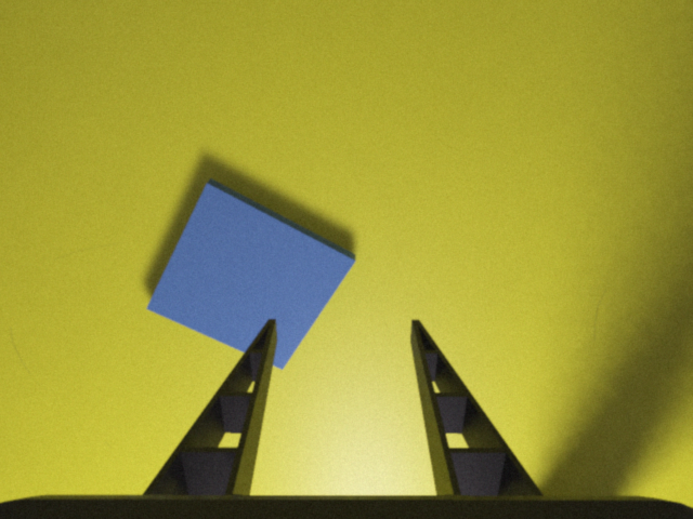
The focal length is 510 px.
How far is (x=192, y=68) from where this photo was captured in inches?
8.72

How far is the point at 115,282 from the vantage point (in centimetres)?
27.1

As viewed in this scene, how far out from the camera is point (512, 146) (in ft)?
0.778

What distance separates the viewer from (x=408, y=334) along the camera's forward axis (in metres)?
0.286

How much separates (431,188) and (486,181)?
0.087ft

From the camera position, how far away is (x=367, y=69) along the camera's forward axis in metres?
0.222

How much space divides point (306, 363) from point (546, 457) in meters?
0.171

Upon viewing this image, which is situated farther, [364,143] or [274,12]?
[364,143]

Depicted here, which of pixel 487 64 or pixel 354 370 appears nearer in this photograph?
pixel 487 64

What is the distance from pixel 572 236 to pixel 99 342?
26.4 cm

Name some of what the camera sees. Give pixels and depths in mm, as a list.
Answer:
- tile (248, 274): 260 mm

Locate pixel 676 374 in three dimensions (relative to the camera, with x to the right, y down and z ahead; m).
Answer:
(0.194, 0.068, 0.299)

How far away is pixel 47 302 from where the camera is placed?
0.909ft

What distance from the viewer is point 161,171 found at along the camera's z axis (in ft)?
0.797

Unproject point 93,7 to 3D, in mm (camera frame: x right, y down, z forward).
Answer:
(-105, -105, 211)

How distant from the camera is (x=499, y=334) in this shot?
0.939 ft

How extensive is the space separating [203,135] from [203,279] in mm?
73

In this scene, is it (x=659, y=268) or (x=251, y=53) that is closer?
(x=251, y=53)
